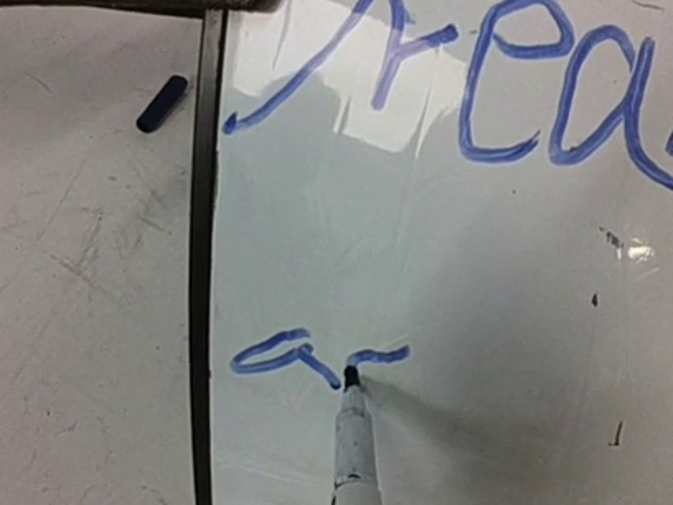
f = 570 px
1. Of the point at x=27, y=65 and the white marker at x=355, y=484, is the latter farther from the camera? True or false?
false
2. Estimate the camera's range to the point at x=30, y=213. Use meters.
I'd estimate 0.285 m.
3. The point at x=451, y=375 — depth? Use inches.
I'd estimate 4.8 in.
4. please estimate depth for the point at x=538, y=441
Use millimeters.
I'd say 122 mm.
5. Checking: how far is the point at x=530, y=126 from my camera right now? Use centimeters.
Its depth is about 10.2 cm.
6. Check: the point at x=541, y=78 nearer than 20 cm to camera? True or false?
true
